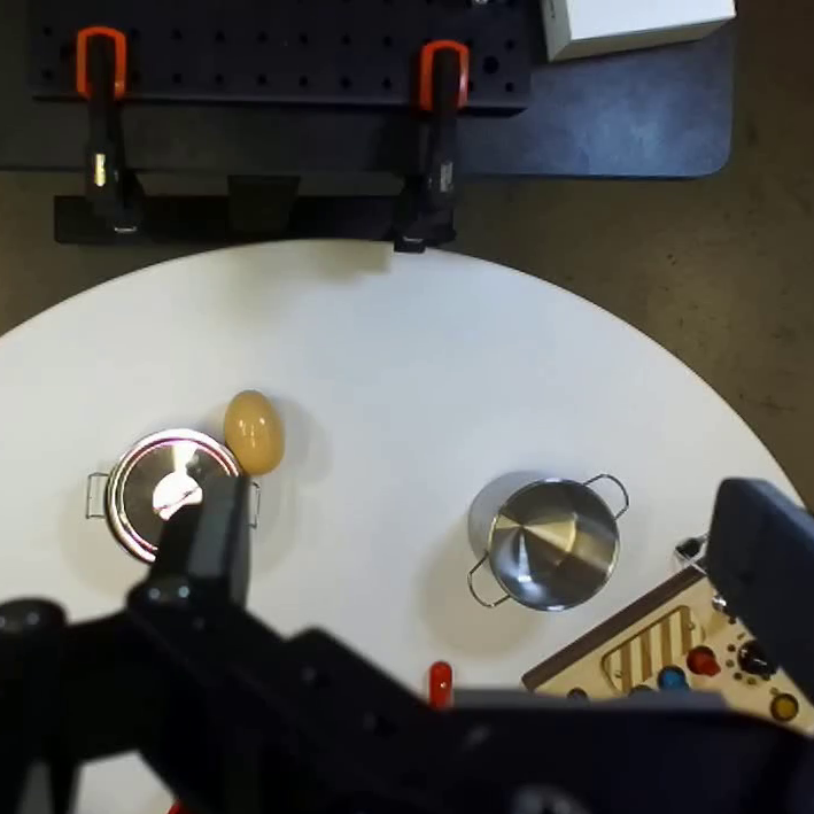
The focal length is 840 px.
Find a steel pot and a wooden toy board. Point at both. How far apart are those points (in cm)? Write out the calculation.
Steel pot: at (544, 544), depth: about 59.9 cm
Wooden toy board: at (685, 644), depth: about 65.7 cm
Offset in the image plane: about 15.3 cm
Depth offset = 65.7 - 59.9 = 5.8 cm
Distance = sqrt(offset in the image plane^2 + depth offset^2) = sqrt(15.3^2 + 5.8^2) = 16.4 cm
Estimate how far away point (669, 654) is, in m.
0.656
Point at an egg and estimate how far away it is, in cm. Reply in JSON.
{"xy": [255, 434], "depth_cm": 60.2}
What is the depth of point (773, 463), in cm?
68.2
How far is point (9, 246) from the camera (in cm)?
147.2
